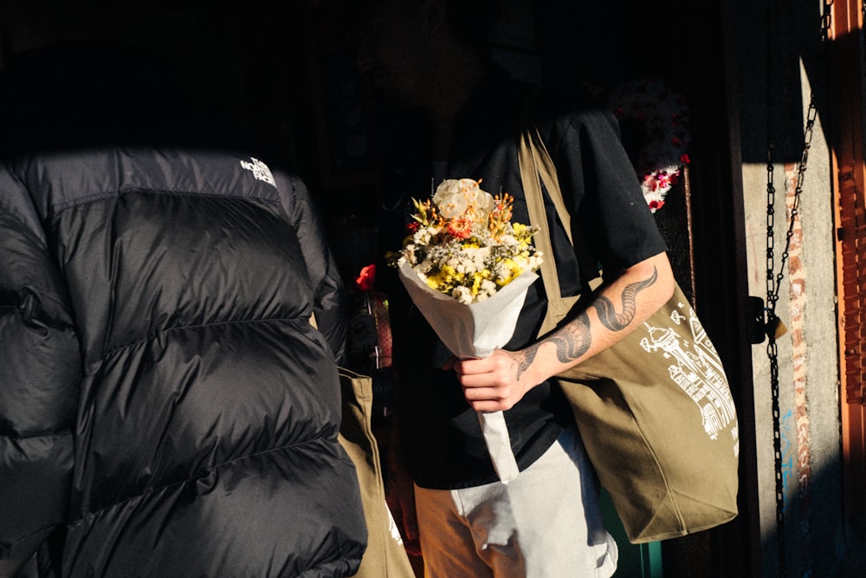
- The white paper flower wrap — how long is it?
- Somewhere around 0.37 m.
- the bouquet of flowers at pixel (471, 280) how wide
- My estimate is 0.20 m.
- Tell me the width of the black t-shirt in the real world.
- Approximately 0.48 m.
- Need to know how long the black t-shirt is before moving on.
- Roughly 0.69 m at its longest.
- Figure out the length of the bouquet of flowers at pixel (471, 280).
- close to 0.46 m
